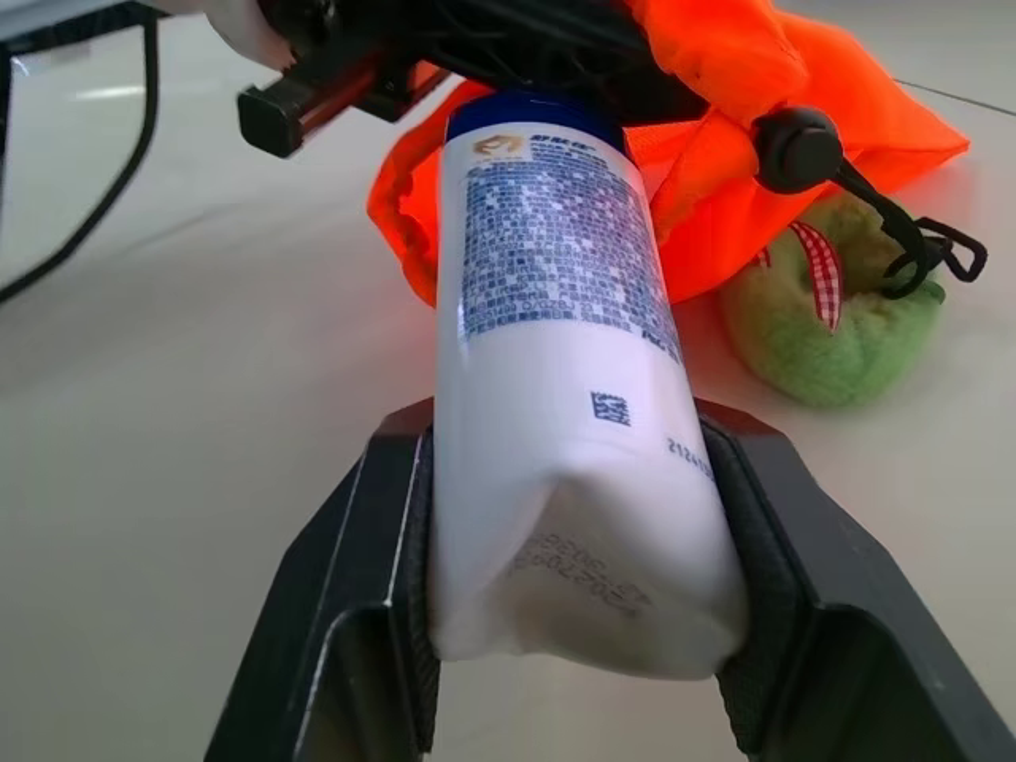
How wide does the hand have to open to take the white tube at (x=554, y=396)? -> 0.031 m
